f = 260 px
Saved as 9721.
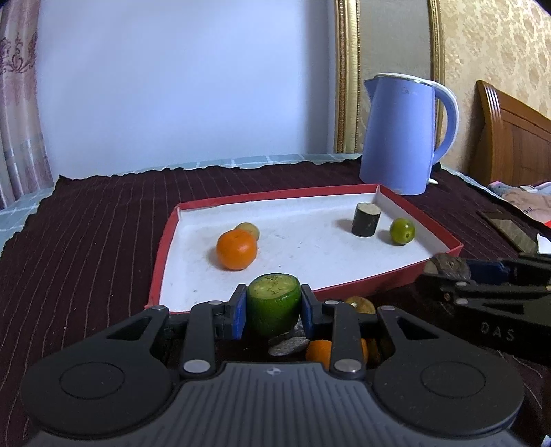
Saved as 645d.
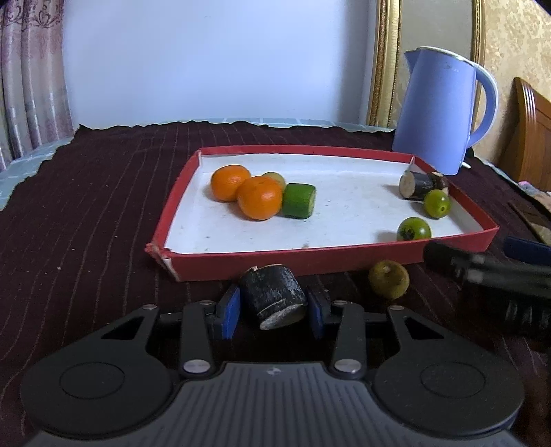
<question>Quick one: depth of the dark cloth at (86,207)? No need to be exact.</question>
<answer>25 cm.</answer>
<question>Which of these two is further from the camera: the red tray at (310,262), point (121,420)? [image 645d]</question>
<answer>The red tray at (310,262).</answer>
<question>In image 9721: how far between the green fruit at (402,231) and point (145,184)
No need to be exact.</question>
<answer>48 cm.</answer>
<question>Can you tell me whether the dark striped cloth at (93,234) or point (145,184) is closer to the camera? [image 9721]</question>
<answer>The dark striped cloth at (93,234).</answer>
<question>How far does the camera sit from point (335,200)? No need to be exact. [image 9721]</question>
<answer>38 cm.</answer>
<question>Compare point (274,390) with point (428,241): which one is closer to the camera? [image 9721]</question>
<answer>Point (274,390).</answer>
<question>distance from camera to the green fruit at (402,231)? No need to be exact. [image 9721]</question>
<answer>28 cm.</answer>
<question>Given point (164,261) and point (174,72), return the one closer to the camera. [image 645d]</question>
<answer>Point (164,261).</answer>
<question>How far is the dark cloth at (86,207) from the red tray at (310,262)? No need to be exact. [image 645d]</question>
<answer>27 cm.</answer>
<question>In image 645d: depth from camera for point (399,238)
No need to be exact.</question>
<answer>20 cm.</answer>
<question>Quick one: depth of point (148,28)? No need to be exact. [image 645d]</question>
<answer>62 cm.</answer>
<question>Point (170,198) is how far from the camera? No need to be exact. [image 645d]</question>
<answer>20 cm.</answer>
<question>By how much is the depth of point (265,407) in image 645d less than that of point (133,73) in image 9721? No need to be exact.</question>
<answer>64 cm.</answer>
